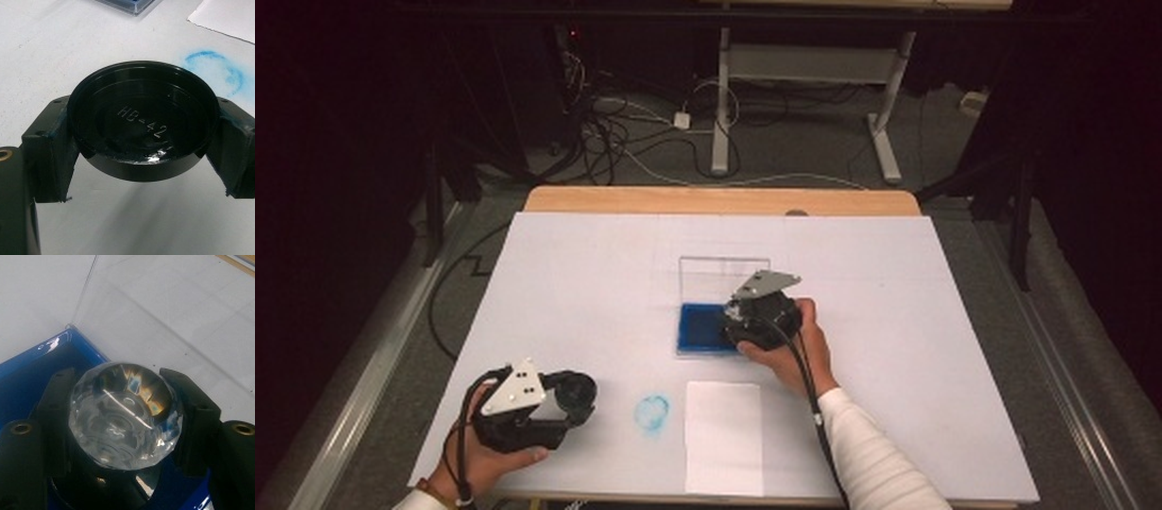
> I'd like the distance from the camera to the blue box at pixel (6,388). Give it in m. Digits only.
0.134
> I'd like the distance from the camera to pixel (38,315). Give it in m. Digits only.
0.192
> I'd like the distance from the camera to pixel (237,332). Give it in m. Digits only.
0.226
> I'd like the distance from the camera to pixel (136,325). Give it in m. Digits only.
0.207
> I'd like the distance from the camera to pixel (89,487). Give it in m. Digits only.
0.092
